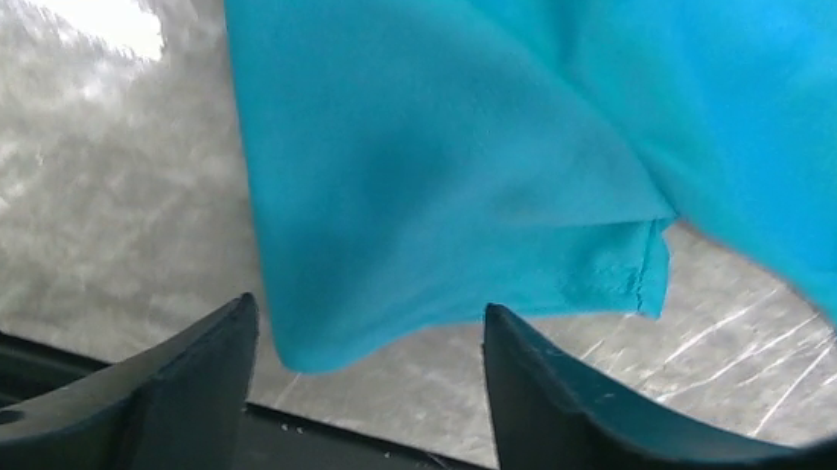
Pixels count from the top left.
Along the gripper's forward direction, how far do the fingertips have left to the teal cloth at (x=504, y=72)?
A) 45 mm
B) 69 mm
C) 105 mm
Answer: B
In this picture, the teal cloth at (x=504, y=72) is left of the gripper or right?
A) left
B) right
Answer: B
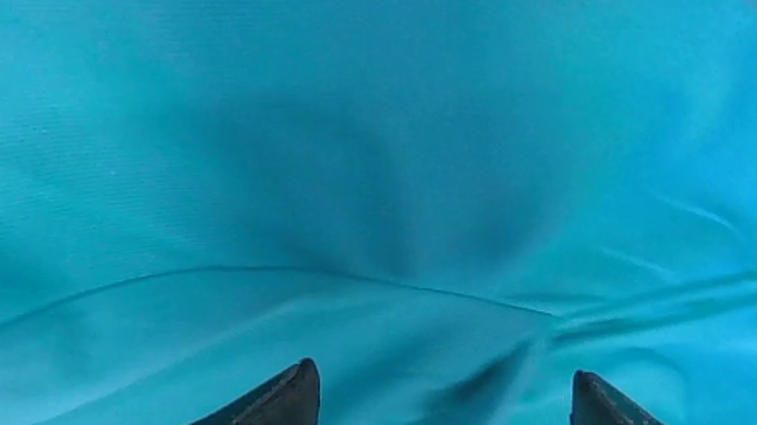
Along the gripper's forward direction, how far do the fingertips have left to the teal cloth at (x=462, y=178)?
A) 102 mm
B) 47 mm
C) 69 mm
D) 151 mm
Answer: C
